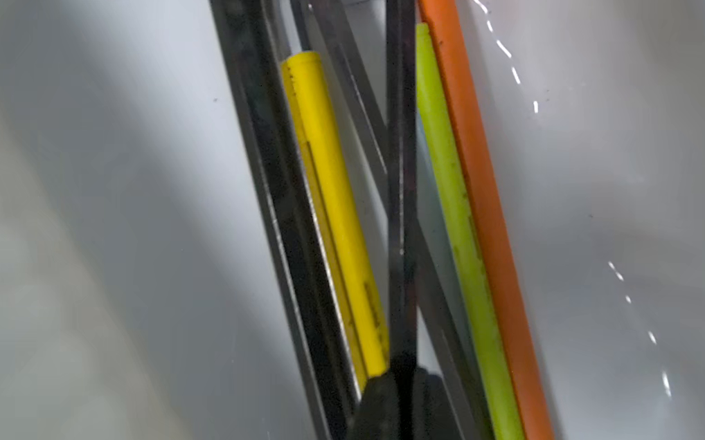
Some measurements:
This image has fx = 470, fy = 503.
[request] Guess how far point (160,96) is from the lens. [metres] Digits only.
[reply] 0.127
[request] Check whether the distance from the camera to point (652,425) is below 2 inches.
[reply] No.
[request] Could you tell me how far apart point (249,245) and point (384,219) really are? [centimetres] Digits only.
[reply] 3.9
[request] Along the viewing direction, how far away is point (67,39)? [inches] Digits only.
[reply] 4.8
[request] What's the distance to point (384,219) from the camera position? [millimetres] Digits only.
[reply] 136
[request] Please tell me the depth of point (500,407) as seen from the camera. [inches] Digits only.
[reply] 5.5
